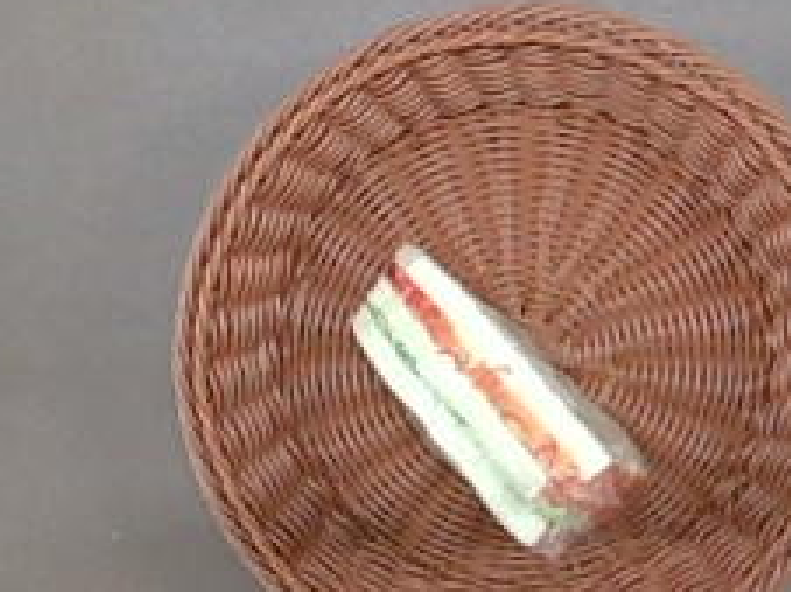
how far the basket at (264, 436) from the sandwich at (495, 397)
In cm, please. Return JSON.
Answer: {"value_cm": 12.5}
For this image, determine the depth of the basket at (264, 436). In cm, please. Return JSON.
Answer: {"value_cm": 60.2}
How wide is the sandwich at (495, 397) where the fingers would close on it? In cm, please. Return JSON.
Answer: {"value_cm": 5.4}
